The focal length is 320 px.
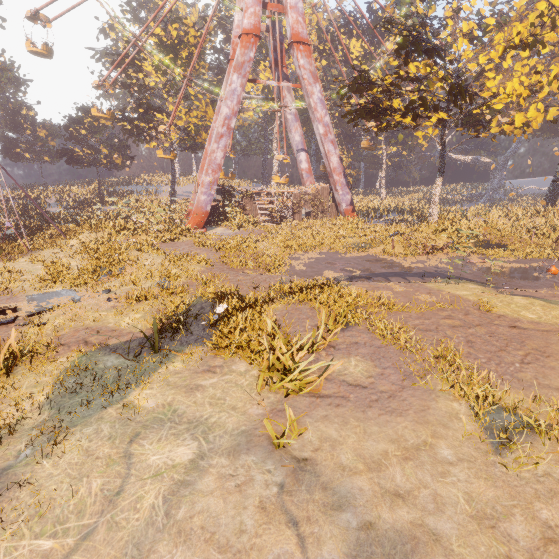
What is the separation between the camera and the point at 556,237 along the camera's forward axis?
21.1 meters

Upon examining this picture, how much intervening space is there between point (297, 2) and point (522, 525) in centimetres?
3420

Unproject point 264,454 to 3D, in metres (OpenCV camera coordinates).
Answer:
(-0.21, 2.60, 4.78)

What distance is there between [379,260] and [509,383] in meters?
13.0

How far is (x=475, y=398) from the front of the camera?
19.1 feet

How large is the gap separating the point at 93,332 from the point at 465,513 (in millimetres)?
8807

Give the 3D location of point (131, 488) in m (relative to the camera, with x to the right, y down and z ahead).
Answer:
(-1.94, 2.76, 4.32)

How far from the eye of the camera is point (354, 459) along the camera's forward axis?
473cm

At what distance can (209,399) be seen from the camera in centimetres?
601

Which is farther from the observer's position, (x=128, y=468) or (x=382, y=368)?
(x=382, y=368)

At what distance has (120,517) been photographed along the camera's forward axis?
3.98 metres

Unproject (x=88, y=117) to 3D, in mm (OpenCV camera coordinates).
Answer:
(-23543, -20024, 40506)

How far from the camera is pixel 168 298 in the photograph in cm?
1127

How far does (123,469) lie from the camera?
456 centimetres

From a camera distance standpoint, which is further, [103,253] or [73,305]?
[103,253]

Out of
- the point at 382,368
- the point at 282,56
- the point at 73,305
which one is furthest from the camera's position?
the point at 282,56

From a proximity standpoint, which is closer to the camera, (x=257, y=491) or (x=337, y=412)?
(x=257, y=491)

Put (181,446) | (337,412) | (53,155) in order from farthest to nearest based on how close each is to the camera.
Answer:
(53,155) → (337,412) → (181,446)

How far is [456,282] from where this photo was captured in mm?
14116

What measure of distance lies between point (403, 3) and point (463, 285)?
19936 millimetres

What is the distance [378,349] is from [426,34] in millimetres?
21885

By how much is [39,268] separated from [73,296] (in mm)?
5893

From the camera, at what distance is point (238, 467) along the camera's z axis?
15.0ft
